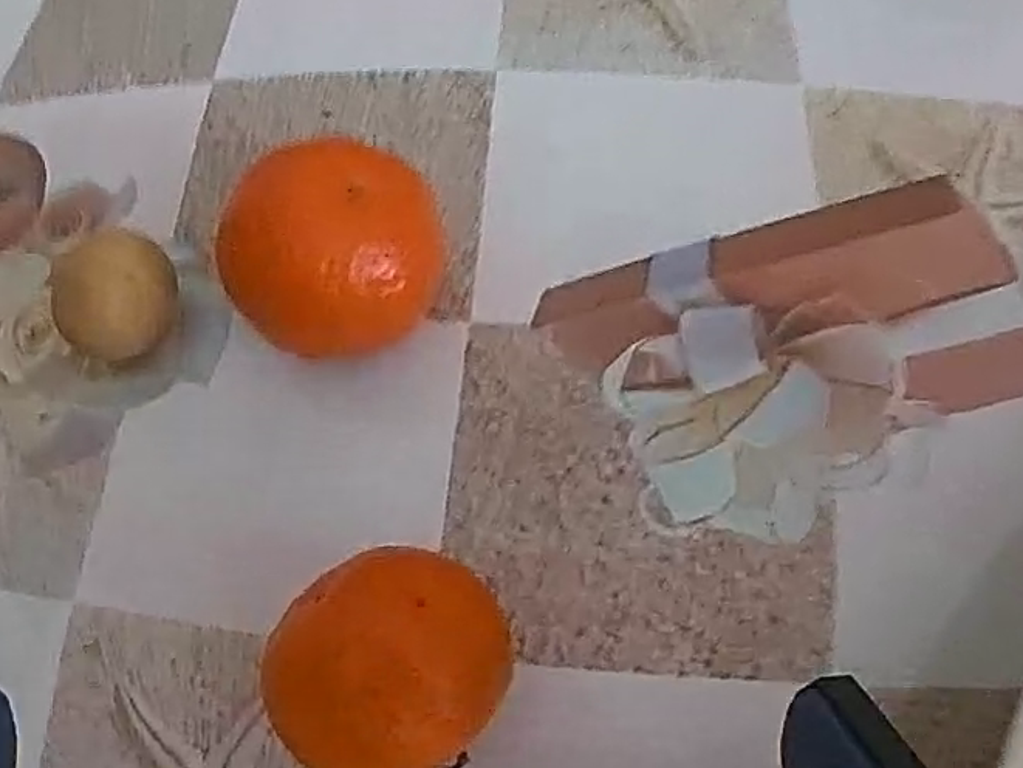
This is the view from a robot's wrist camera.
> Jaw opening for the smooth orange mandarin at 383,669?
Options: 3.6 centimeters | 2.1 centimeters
3.6 centimeters
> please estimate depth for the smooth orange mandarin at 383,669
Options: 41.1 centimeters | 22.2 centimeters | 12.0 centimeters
12.0 centimeters
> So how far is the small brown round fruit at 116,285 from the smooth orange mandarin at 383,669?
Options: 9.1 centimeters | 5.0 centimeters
9.1 centimeters
